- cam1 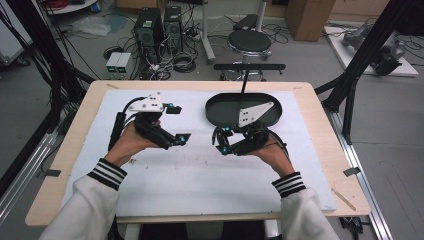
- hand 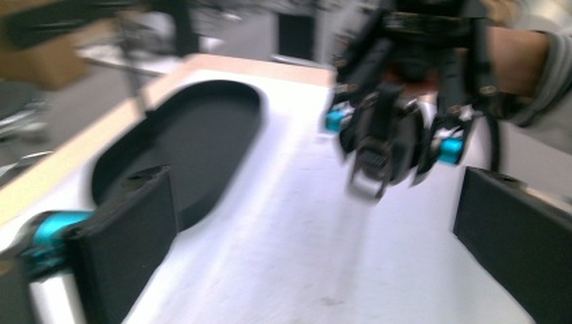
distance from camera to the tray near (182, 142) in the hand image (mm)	414
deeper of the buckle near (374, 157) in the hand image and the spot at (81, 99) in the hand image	spot at (81, 99) in the hand image
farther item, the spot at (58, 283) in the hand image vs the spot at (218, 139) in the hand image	spot at (218, 139) in the hand image
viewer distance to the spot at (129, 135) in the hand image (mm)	381
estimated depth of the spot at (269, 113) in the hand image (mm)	474
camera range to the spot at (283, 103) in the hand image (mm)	502
